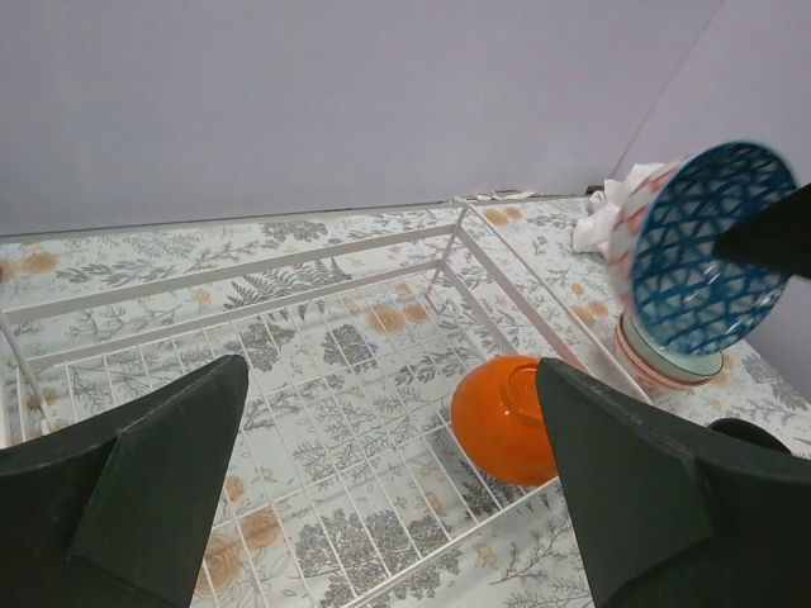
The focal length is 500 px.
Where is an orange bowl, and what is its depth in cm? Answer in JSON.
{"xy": [497, 418], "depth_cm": 38.9}
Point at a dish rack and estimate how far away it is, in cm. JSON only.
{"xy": [352, 487], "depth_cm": 41.5}
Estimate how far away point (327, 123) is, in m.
0.590
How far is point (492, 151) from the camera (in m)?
0.741
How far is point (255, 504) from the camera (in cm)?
38.6
